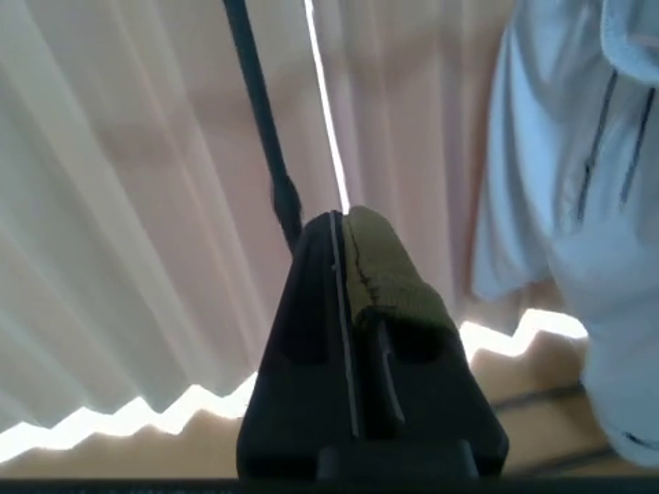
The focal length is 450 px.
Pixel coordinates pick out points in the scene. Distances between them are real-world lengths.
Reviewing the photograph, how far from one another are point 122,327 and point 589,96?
3.194 ft

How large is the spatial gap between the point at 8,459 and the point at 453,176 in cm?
139.5

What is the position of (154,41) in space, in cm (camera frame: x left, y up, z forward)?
(25.0, 29.3, 62.7)

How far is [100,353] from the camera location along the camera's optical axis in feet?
3.41

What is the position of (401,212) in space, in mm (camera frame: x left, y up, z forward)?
(-143, 71, 914)

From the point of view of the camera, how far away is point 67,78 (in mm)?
648

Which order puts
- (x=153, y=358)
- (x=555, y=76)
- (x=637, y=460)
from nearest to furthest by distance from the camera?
(x=555, y=76) < (x=637, y=460) < (x=153, y=358)

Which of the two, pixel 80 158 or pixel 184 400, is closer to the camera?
pixel 80 158

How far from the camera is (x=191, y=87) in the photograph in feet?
2.21

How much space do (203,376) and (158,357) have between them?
0.14m

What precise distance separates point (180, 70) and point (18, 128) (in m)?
0.28

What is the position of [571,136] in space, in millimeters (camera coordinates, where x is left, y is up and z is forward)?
(-333, 152, 631)

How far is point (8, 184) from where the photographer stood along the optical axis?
0.73m

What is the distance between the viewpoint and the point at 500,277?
0.97 m

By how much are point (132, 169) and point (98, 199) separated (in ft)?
0.31

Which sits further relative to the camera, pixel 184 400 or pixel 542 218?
pixel 184 400

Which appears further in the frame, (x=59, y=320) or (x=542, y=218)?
(x=59, y=320)

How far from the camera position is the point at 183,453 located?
1164 mm

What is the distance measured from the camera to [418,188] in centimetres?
88.8

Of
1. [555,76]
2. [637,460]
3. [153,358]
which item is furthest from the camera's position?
[153,358]

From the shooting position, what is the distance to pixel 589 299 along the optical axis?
2.276 ft

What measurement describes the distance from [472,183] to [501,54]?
27.3 cm

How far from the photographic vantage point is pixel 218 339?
3.512ft
